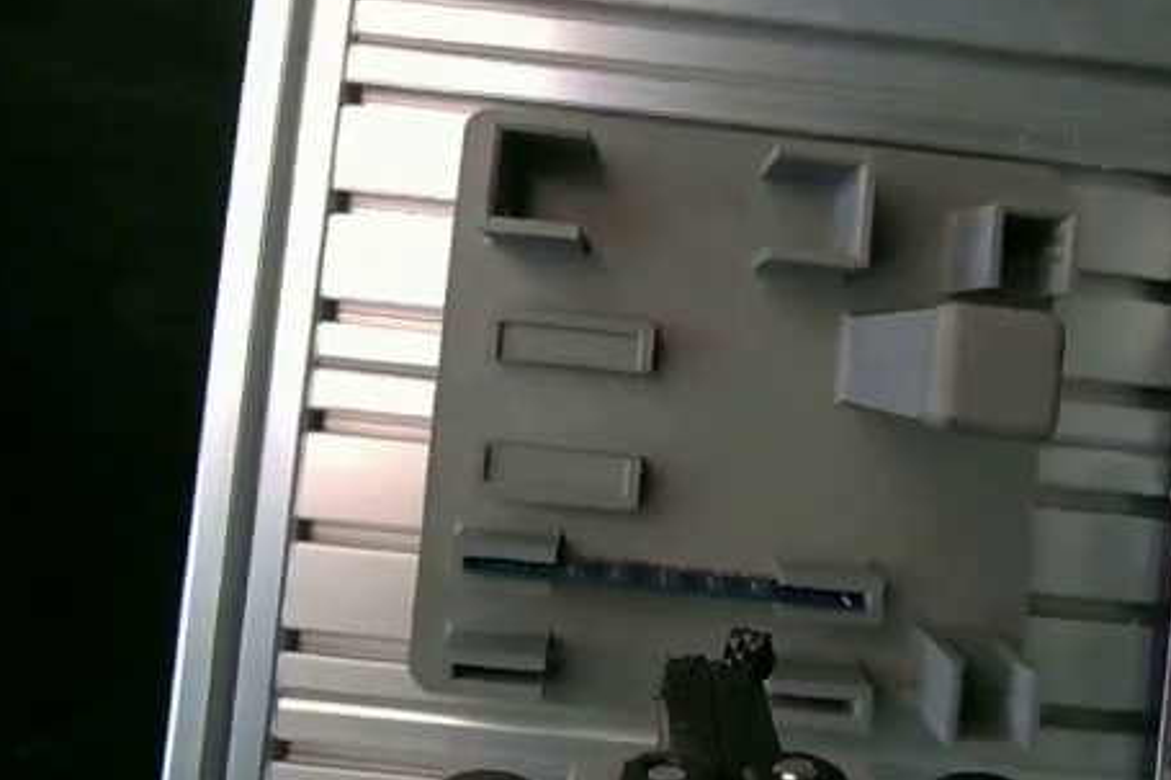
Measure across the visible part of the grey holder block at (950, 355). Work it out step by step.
True size ≈ 2.8 cm
Opposite edges: (943, 428), (956, 303)
Apparent size = sqrt((956 - 943)^2 + (428 - 303)^2) = 126 px
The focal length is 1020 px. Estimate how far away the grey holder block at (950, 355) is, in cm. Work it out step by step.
Depth = focal length * true size / apparent size = 1020 * 2.8 / 126 = 22.7 cm
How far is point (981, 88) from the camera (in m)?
0.38
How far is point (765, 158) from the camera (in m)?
0.37
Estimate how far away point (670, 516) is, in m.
0.36
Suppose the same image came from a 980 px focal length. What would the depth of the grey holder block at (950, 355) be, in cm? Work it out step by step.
Depth = focal length * true size / apparent size = 980 * 2.8 / 126 = 21.8 cm
